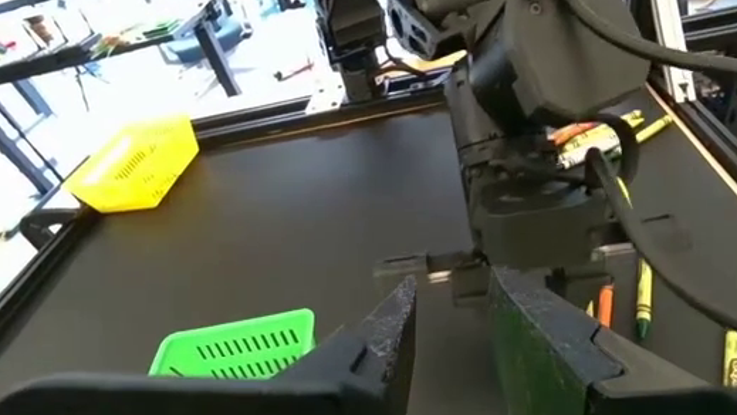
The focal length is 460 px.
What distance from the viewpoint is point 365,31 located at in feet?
1.95

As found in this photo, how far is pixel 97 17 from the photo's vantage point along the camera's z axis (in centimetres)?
215.5

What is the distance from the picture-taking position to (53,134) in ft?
10.86

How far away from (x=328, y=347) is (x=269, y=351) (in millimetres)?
287

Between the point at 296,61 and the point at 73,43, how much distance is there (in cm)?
136.6

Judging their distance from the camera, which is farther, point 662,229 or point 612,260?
point 612,260

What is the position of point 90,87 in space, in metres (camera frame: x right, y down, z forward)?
(-2.117, -0.915, 3.628)

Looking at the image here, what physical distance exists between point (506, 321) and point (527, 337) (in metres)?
0.01

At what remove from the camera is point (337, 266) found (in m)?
0.43

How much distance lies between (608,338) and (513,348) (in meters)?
0.02

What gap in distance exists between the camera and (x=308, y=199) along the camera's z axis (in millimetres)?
523

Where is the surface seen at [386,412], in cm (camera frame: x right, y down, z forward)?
(0.3, 3.0, 6.6)

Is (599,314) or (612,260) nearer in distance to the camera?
(599,314)

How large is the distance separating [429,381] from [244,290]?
8.04 inches

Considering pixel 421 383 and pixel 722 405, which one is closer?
pixel 722 405

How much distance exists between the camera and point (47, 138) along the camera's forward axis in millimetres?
3265

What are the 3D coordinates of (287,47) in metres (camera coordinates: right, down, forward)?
(-0.543, -1.082, 3.152)

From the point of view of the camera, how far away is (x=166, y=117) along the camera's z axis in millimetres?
678

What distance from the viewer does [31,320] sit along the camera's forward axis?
0.49m

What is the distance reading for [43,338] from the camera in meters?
0.46

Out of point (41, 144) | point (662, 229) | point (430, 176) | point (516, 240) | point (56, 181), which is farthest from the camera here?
point (41, 144)

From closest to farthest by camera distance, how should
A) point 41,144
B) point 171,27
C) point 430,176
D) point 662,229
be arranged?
point 662,229, point 430,176, point 171,27, point 41,144

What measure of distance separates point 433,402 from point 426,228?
0.566 feet
